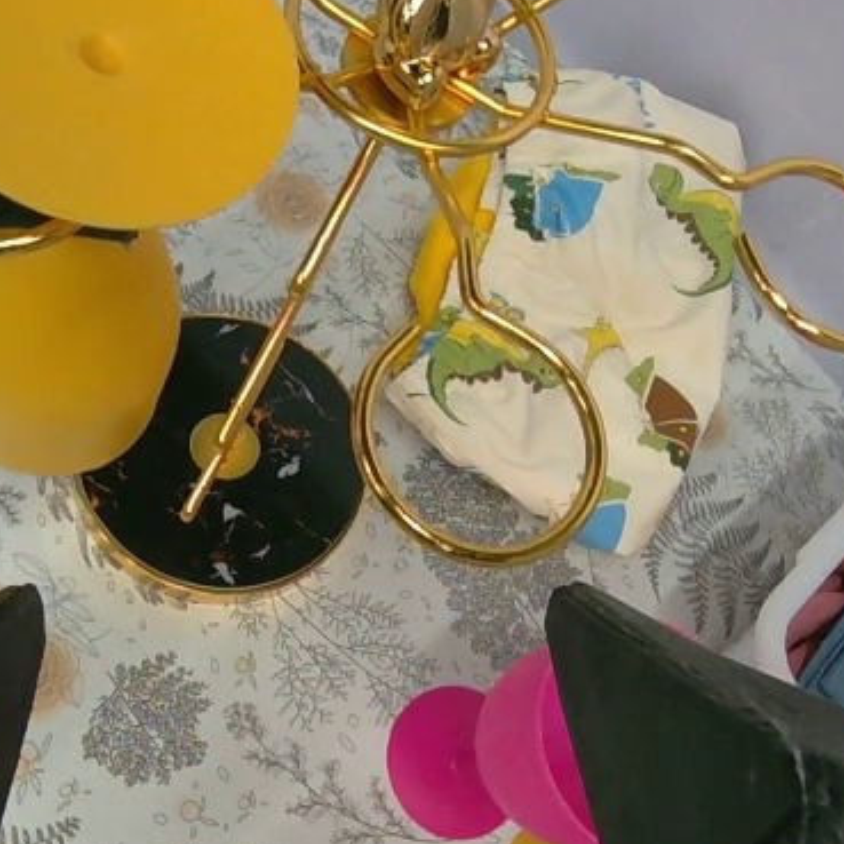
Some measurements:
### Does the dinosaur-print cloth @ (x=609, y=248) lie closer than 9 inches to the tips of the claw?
No

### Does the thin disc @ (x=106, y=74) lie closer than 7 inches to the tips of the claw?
Yes

